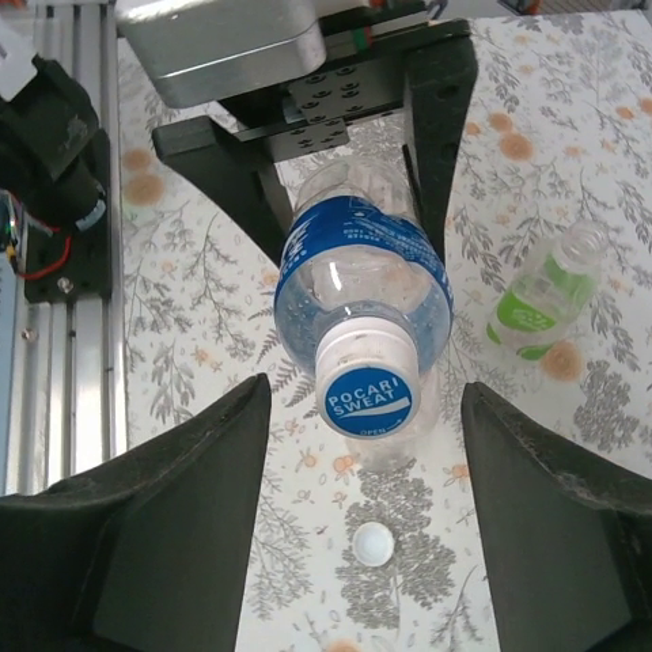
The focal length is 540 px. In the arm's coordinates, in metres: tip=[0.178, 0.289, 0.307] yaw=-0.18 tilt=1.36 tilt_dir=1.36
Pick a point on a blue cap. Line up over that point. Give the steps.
Blue cap: pixel (370, 391)
Where the gripper would land: (365, 392)
Offset right in the image ≈ 0.000 m
Offset up in the image ≈ -0.001 m
Image right, in the arm's axes = (cos(yaw), sin(yaw)) = (cos(-0.18), sin(-0.18)) = (0.984, -0.179)
Image up, in the arm's axes = (-sin(yaw), cos(yaw)) = (0.179, 0.984)
Move = offset right * image right + offset up * image up = 0.000 * (0.984, -0.179) + (-0.001) * (0.179, 0.984) = (0.000, -0.001) m
Goal = tip + move = (0.178, 0.289) + (0.000, -0.001) = (0.178, 0.288) m
Distance to move = sqrt(0.000^2 + (-0.001)^2) = 0.001 m
Lined up already (within 0.02 m)? 0.001 < 0.02, so yes
